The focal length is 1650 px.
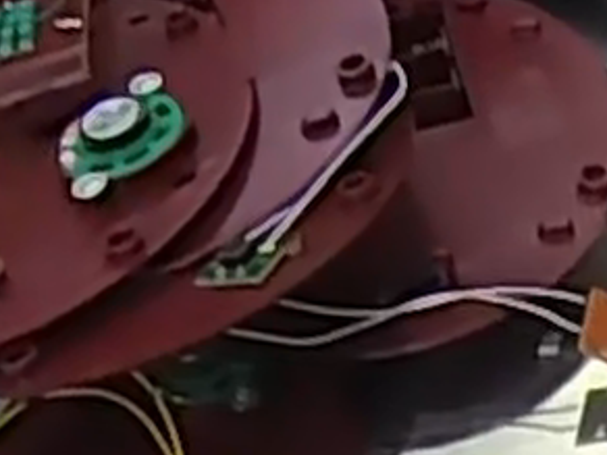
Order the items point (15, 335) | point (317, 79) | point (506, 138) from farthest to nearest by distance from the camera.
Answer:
point (506, 138)
point (317, 79)
point (15, 335)

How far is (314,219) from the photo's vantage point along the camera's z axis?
1.092 feet

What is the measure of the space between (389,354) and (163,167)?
66mm

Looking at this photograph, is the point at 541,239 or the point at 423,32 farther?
the point at 423,32

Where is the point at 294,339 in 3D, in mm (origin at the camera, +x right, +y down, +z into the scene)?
(-2, 25, 367)

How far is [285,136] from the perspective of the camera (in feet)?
1.168

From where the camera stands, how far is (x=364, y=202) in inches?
13.18

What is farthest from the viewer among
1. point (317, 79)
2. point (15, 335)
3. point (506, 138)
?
point (506, 138)

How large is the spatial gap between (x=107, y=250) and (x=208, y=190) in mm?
24

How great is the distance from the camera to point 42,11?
379mm

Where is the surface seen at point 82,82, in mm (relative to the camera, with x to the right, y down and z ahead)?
(-49, -32, 368)

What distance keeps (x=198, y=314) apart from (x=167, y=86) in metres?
0.070

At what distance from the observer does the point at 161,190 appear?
345 millimetres

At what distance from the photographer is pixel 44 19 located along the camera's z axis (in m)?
0.377

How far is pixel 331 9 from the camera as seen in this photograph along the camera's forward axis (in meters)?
0.385

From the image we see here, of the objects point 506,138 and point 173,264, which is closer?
point 173,264

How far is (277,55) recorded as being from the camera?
0.377 m

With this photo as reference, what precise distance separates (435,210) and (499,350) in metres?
0.038

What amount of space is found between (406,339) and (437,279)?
17 millimetres

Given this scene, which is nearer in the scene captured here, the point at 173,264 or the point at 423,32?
the point at 173,264

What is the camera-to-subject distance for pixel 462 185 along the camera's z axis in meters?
0.395

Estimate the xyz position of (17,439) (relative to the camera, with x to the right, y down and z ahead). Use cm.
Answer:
(-6.0, 4.5, 35.4)

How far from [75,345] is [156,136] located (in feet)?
0.170
